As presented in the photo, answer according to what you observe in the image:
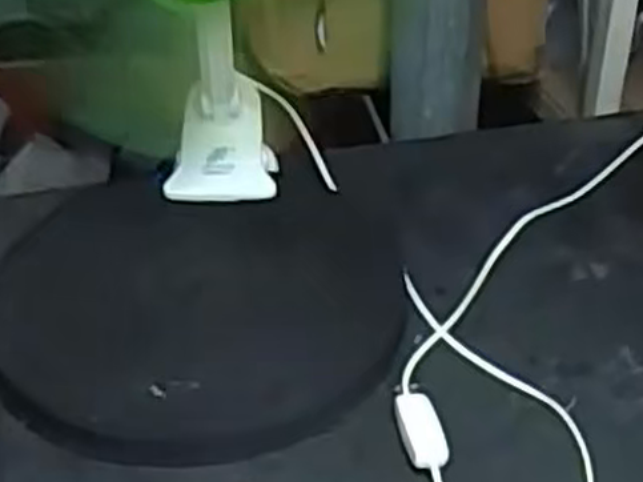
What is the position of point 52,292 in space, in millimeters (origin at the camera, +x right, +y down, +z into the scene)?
(-186, 36, 744)

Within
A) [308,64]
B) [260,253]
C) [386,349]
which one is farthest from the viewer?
[308,64]

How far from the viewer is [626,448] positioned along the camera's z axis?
622 millimetres

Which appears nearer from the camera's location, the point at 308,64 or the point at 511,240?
the point at 511,240

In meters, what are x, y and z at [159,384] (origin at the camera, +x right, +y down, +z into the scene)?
(-0.099, 0.089, 0.650)

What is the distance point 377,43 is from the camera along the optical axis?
1287 millimetres

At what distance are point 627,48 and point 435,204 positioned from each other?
0.849 m

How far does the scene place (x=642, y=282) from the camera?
0.773 metres

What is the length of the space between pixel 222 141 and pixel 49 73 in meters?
0.749

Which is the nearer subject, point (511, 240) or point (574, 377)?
point (574, 377)

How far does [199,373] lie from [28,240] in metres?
0.214

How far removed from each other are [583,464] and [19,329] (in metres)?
0.378

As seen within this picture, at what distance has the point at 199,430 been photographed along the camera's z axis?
24.79 inches

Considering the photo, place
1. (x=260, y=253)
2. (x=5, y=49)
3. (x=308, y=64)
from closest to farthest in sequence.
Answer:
(x=260, y=253), (x=308, y=64), (x=5, y=49)

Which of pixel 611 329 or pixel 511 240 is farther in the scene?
pixel 511 240

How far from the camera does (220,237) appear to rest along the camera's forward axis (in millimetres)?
789

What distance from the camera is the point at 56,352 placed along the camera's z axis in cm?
68.0

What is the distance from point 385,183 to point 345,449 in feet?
0.957

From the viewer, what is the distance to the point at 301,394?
0.660 meters

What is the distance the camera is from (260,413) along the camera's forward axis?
643 millimetres

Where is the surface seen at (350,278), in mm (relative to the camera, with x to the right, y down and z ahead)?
(23, 29, 769)

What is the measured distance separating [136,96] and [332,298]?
80.6 cm

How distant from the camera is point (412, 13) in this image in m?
1.210
